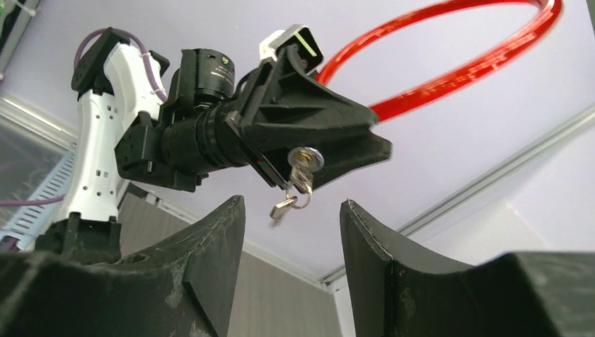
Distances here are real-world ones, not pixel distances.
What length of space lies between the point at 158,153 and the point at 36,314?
289 millimetres

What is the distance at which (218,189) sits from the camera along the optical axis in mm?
791

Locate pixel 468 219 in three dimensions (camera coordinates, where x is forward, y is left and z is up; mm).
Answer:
(860, -486, -145)

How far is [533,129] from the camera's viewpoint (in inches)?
31.15

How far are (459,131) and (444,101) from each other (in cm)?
10.6

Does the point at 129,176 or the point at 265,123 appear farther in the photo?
the point at 129,176

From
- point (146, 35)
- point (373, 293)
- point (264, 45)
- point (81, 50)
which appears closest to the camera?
point (373, 293)

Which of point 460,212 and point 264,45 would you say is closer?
point 264,45

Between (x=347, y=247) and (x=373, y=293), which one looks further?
(x=347, y=247)

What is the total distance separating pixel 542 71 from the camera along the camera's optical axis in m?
0.693

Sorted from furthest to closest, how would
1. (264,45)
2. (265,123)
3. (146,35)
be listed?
(146,35)
(264,45)
(265,123)

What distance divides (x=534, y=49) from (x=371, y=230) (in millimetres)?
796

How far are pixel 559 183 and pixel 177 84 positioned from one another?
0.900 metres

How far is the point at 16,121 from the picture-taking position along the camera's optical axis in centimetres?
57.4

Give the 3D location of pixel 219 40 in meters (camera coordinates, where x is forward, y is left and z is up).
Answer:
(0.575, 0.147, 0.242)

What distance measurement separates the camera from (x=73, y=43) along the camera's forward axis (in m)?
0.548

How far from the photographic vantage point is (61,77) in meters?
0.580

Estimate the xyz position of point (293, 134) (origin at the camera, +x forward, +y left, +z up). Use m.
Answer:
(0.191, 0.002, 0.021)

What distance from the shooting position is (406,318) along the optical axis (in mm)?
60

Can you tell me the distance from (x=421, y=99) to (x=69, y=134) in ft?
2.306

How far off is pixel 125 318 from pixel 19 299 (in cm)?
2.1

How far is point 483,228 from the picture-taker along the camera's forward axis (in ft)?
2.690

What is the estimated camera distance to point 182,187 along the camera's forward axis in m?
0.302
